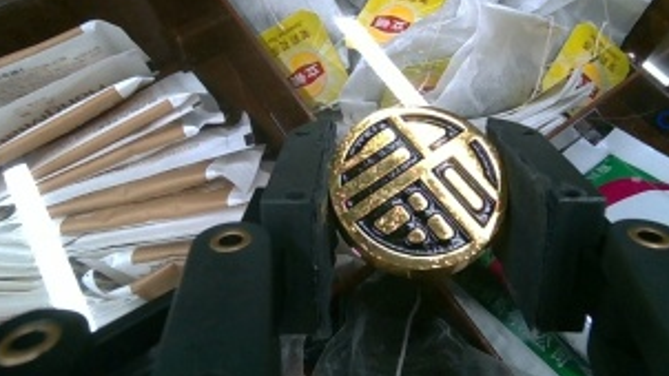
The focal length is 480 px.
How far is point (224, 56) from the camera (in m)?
0.198
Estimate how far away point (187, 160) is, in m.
0.136
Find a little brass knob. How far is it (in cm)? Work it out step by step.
Pixel: (417, 180)
Opposite edges: (417, 109), (417, 275)
Apparent size = 275 − 109 = 166 px
Physical size ≈ 3.1 cm
Depth = focal length × physical size ÷ apparent size = 480 × 3.1 ÷ 166 = 9.0 cm
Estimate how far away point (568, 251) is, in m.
0.073
